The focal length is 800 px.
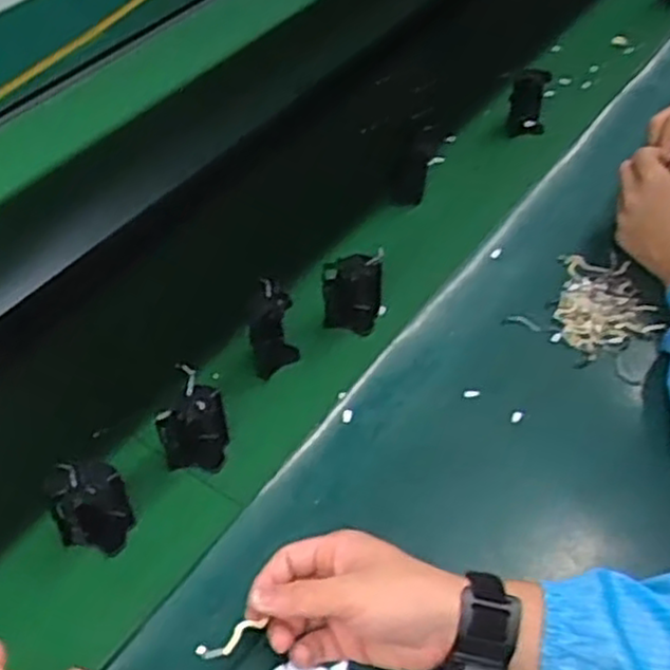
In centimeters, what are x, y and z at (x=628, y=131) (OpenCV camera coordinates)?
(31.6, -21.9, 89.7)

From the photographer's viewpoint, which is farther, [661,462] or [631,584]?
[661,462]

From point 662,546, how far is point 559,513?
7.4 cm

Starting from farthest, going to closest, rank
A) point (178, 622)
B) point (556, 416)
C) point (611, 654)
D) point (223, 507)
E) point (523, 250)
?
point (523, 250) → point (556, 416) → point (223, 507) → point (178, 622) → point (611, 654)

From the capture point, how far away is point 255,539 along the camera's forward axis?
0.582 metres

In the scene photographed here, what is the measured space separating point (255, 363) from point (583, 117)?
532 millimetres

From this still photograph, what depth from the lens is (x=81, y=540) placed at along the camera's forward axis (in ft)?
1.981

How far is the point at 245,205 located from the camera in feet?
3.049

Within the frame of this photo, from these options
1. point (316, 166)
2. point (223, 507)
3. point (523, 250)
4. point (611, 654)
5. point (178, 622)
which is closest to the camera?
point (611, 654)

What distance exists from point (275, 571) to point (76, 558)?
6.81 inches

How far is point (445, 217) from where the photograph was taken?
0.875m

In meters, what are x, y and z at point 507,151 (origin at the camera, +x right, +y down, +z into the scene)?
(0.196, -0.208, 0.934)

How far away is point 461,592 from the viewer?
0.486 meters

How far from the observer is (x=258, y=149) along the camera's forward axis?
902 millimetres

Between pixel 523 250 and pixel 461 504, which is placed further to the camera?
pixel 523 250

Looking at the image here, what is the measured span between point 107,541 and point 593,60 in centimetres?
85.2

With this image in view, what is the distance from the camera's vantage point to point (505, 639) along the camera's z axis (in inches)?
18.54

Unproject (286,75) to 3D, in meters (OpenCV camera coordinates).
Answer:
(-0.068, -0.360, 1.126)

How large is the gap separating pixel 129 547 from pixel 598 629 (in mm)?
334

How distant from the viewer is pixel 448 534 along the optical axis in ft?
1.999

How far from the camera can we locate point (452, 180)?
89.5 centimetres

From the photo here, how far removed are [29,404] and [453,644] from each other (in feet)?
1.553

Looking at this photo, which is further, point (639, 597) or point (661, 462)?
point (661, 462)
